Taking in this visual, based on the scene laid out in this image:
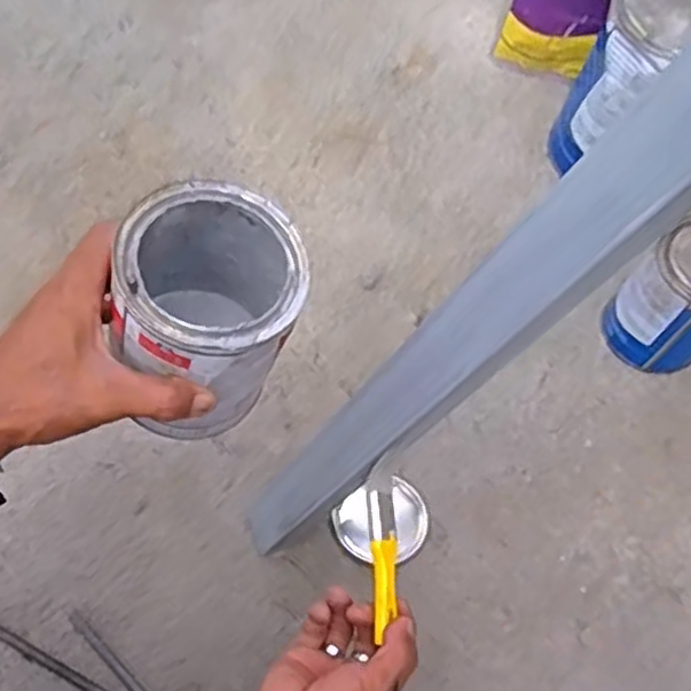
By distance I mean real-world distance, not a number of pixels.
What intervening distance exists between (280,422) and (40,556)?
0.894ft

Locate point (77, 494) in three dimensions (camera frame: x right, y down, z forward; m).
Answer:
(-0.268, 0.150, 0.759)

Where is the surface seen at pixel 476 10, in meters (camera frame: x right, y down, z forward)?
(0.157, -0.420, 1.099)

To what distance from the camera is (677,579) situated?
78.8cm

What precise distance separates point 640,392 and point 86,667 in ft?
2.025

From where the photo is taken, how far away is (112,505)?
76.1cm

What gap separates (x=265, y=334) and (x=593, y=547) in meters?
0.512

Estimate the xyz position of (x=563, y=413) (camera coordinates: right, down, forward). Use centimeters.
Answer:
(21.8, 7.4, 86.4)

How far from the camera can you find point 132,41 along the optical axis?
1027 mm

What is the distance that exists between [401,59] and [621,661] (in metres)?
0.732

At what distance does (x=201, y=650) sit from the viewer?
70.8 cm

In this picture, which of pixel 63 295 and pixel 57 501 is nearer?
pixel 63 295

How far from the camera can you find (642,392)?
878 millimetres

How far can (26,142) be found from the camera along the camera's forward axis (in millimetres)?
948

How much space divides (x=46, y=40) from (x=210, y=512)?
646mm

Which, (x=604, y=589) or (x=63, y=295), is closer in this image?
(x=63, y=295)

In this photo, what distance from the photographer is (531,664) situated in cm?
73.5

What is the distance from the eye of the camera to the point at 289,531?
70.3 centimetres

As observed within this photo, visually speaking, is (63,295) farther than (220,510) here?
No

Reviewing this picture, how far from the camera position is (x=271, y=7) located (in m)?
1.071

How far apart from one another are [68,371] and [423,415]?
240 mm
